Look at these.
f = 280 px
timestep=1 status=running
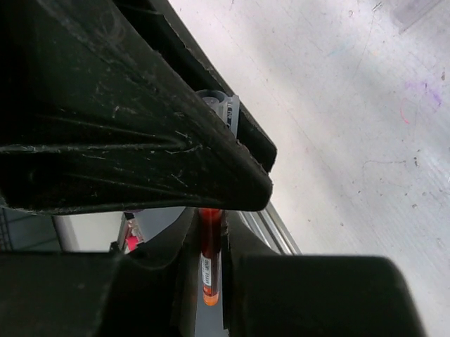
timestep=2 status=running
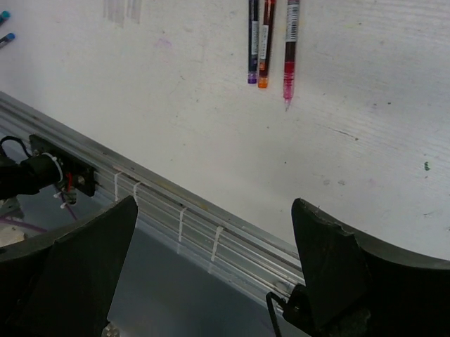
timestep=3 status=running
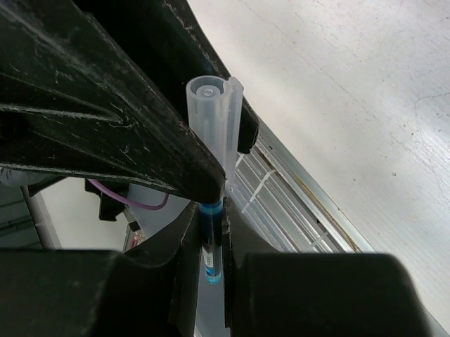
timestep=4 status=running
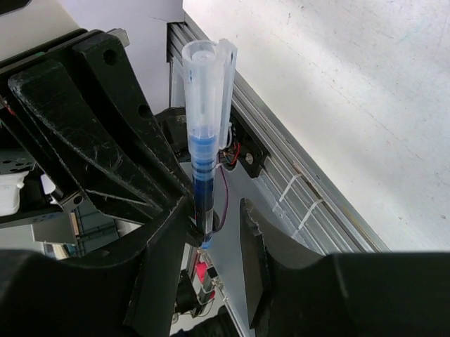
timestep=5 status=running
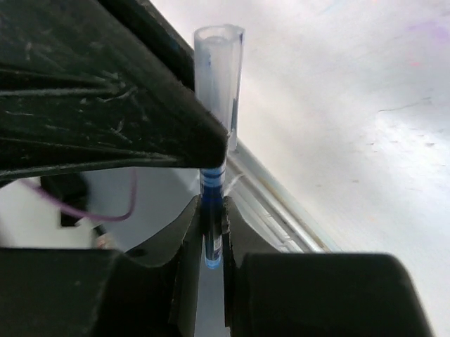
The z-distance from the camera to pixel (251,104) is 30.2cm.
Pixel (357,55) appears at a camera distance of 21.8cm.
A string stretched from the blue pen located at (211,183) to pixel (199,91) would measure 3.9cm.
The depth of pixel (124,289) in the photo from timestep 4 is 5.7cm.
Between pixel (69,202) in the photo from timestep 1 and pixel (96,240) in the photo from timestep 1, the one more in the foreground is pixel (69,202) in the photo from timestep 1.
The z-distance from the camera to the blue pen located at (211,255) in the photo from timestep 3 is 13.6cm.
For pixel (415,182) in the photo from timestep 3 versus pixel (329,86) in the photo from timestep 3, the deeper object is pixel (329,86) in the photo from timestep 3.
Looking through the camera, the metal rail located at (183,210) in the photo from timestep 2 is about 43.2cm away.
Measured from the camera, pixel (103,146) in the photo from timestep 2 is 47.6cm away.
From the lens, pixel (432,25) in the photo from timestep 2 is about 20.4cm away.
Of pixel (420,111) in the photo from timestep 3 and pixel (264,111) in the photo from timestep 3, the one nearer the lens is pixel (420,111) in the photo from timestep 3.
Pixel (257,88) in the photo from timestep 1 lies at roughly 30.1cm from the camera.
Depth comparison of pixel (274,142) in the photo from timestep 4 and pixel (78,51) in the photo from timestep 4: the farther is pixel (274,142) in the photo from timestep 4.
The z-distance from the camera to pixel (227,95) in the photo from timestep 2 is 31.3cm.
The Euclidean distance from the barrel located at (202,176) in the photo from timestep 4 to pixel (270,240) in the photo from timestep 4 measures 3.9cm.
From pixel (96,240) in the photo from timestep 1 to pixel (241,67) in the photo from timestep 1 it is 214.4cm.
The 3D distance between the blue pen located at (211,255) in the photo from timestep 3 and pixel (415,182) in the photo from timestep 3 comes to 19.6cm.
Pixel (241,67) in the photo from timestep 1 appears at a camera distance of 31.3cm.
